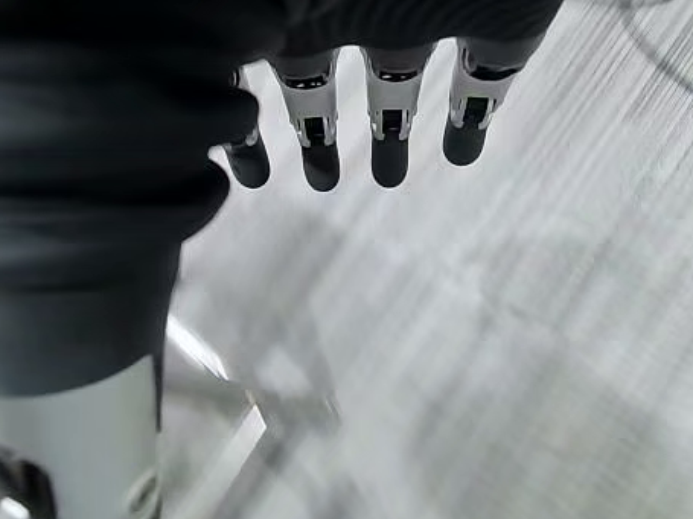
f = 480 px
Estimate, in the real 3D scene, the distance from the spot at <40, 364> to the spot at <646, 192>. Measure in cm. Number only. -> 67.3
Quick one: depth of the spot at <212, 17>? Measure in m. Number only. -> 0.053
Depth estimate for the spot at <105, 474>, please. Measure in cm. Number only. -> 9.8
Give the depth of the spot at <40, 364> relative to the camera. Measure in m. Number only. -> 0.068
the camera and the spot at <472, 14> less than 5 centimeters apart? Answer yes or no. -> No
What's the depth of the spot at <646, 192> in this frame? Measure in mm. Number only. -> 590
